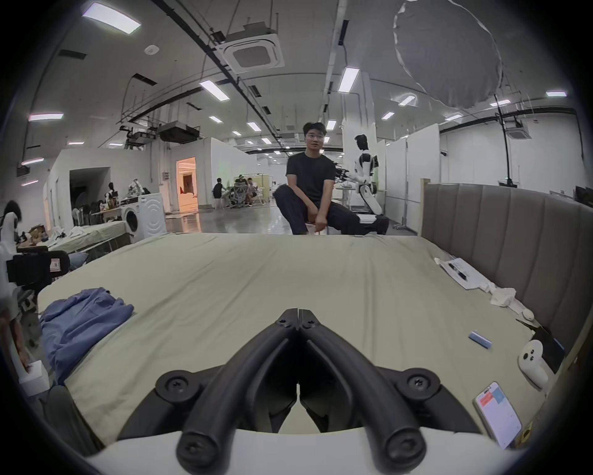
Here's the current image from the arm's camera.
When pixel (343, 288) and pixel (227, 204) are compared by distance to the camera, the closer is pixel (343, 288).
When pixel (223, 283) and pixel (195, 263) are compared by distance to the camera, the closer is pixel (223, 283).
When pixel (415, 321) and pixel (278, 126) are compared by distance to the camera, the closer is pixel (415, 321).
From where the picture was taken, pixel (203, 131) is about 242 inches away.
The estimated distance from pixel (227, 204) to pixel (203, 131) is 143 inches.
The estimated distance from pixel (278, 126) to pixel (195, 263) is 336 inches.
